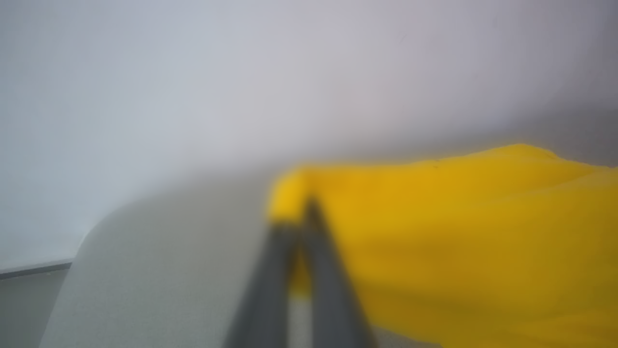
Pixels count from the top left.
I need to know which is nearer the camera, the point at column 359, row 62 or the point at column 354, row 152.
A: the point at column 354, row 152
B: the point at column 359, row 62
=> B
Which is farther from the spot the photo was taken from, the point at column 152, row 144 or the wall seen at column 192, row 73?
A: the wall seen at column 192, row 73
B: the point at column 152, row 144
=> B
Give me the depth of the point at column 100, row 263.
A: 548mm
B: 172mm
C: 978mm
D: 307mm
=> D
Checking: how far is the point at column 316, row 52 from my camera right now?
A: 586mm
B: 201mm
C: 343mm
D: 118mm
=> C
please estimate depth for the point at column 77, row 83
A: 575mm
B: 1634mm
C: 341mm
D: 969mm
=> C
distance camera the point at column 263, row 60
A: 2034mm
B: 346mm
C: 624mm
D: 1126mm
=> B
